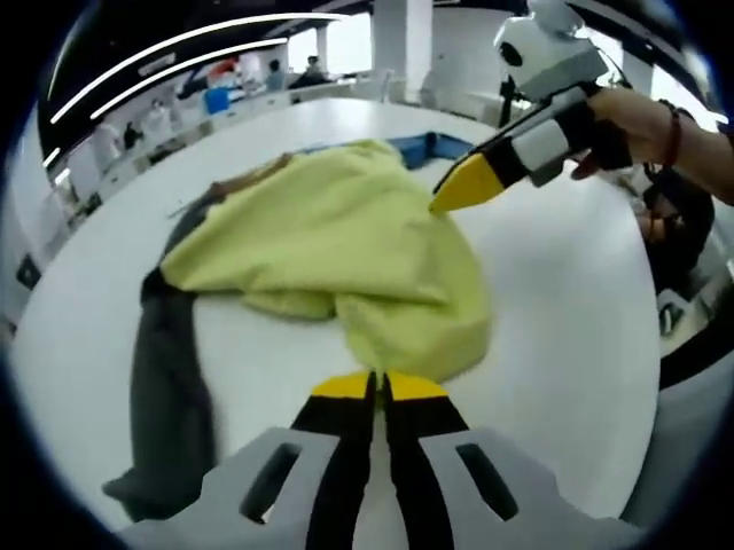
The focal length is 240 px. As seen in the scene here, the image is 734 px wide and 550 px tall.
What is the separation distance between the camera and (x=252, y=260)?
15.2cm

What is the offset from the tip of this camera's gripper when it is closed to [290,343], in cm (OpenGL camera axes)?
(-4.9, 0.6, -1.3)

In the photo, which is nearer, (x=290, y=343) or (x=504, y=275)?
(x=290, y=343)

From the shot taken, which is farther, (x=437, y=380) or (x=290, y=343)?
(x=290, y=343)

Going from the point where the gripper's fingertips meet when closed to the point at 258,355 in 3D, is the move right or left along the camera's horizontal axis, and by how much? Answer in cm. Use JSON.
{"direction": "left", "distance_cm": 6.9}

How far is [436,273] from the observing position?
139 millimetres

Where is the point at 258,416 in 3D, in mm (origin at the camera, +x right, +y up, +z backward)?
(-64, -80, -105)

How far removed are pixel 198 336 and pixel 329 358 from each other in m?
0.100

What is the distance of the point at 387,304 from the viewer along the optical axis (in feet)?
0.456

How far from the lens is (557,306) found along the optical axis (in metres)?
0.148

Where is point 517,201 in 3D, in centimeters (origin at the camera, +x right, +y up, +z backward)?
(17.1, 8.4, -25.1)

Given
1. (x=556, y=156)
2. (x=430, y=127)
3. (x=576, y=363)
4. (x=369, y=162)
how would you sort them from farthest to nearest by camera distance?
1. (x=430, y=127)
2. (x=369, y=162)
3. (x=576, y=363)
4. (x=556, y=156)

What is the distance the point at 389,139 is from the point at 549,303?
0.368 m

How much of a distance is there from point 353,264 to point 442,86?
15.815 ft

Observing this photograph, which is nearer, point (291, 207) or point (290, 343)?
point (290, 343)

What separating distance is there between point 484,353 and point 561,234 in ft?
0.609

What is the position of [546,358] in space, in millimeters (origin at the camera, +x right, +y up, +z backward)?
(110, -57, -122)

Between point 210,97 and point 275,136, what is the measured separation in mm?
1925

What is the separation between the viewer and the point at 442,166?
30.9 cm

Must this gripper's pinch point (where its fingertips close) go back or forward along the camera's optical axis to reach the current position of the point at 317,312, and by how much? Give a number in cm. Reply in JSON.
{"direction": "forward", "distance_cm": 2.2}

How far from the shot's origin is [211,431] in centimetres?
9.3

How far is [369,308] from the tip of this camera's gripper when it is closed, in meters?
0.031

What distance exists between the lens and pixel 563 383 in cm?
10.8

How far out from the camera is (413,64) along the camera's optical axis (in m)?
2.916

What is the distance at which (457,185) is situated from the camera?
4.90 inches

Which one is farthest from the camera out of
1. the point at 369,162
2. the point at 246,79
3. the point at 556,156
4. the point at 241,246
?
the point at 246,79

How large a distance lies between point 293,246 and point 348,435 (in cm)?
12.5
